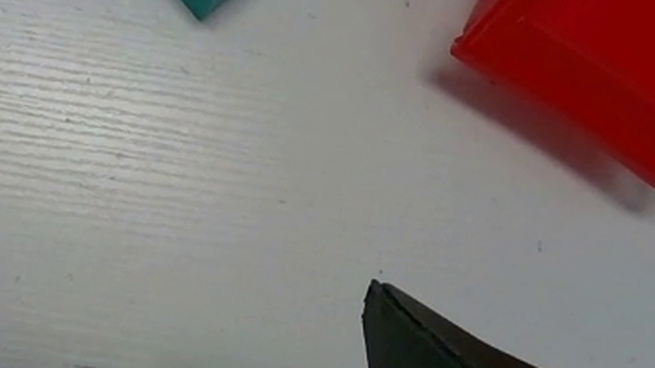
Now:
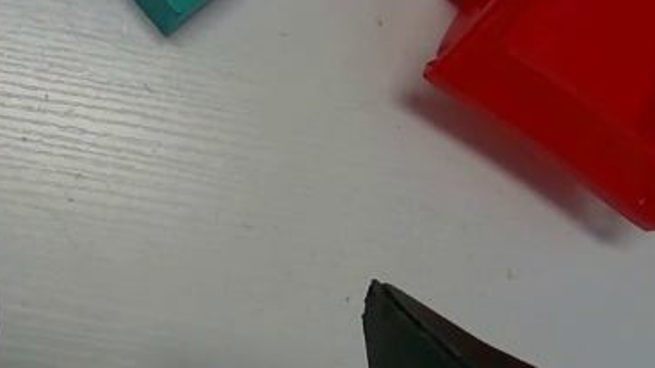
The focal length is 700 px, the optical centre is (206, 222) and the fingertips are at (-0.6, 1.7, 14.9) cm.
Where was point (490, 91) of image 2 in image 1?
[516, 65]
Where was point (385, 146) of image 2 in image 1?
[414, 123]
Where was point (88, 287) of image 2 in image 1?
[129, 261]
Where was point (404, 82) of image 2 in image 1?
[432, 60]
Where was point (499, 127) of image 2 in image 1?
[526, 100]
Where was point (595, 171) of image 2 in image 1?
[623, 142]
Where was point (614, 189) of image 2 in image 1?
[643, 159]
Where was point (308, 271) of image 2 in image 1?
[340, 245]
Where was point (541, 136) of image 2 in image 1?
[568, 108]
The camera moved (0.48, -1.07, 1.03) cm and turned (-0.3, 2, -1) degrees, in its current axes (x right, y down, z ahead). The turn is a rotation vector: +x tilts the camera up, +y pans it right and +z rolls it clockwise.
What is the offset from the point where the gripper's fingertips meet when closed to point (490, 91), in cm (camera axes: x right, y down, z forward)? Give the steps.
Same point in image 1: (516, 65)
Lens distortion: small
With the camera's turn undone = (516, 65) rotated by (0.3, -2, 1) degrees = (490, 69)
Shift in y = 69 - 91 = -22 px
Pixels from centre = 69 - 222 = -153 px
Depth = (focal length · move down - pixels from centre · move ahead) / shift = (700 · (-1.07) - (-153) · 1.03) / (-22) = (-749 - (-157.59)) / (-22) = -591.41 / (-22) = 26.9 cm
Right of the camera = (x - centre x) · depth / focal length = (490 - 206) · 26.9 / 700 = 10.9 cm
Down from the camera = (y - centre y) · depth / focal length = (91 - 222) · 26.9 / 700 = -5.0 cm
From the fingertips = (right, down, depth) - fingertips = (10.9, -5.0, 26.9) - (-0.6, 1.7, 14.9) = (11.5, -6.7, 12.0) cm
Would closing now pinch that exact spot? no
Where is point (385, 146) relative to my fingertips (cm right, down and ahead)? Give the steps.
Same point in image 1: (414, 123)
Lens distortion: small
With the camera's turn undone = (414, 123) rotated by (0.3, -2, 1) degrees = (390, 124)
Shift in y = 124 - 146 = -22 px
Pixels from centre = 124 - 222 = -98 px
Depth = (focal length · move down - pixels from centre · move ahead) / shift = (700 · (-1.07) - (-98) · 1.03) / (-22) = (-749 - (-100.94)) / (-22) = -648.06 / (-22) = 29.5 cm
Right of the camera = (x - centre x) · depth / focal length = (385 - 206) · 29.5 / 700 = 7.5 cm
Down from the camera = (y - centre y) · depth / focal length = (146 - 222) · 29.5 / 700 = -3.2 cm
From the fingertips = (right, down, depth) - fingertips = (7.5, -3.2, 29.5) - (-0.6, 1.7, 14.9) = (8.1, -4.9, 14.6) cm
Would closing now pinch that exact spot? no
